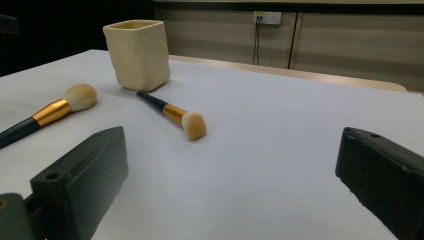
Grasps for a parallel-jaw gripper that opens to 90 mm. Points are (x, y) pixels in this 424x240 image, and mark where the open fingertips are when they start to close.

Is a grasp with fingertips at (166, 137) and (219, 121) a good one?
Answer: Yes

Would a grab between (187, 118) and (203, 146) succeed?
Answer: No

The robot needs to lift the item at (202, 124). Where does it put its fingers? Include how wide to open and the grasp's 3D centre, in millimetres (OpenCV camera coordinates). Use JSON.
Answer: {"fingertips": [[177, 141], [207, 120]], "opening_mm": 56, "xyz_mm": [-23, 13, 276]}

